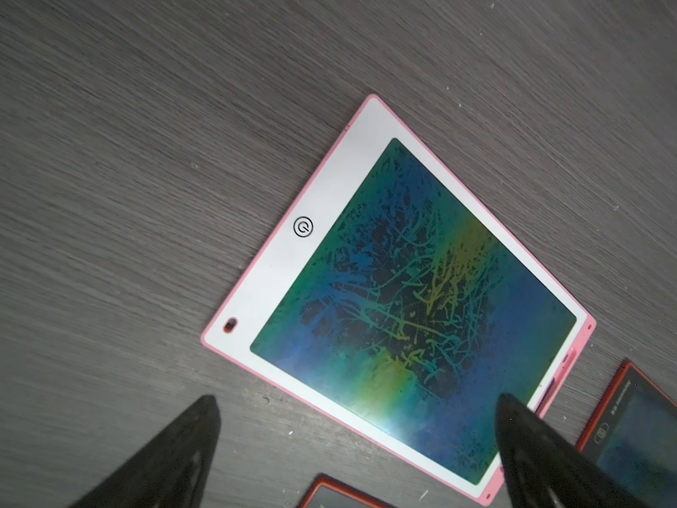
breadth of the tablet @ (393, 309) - 18.8 centimetres
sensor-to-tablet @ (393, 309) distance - 21.5 centimetres
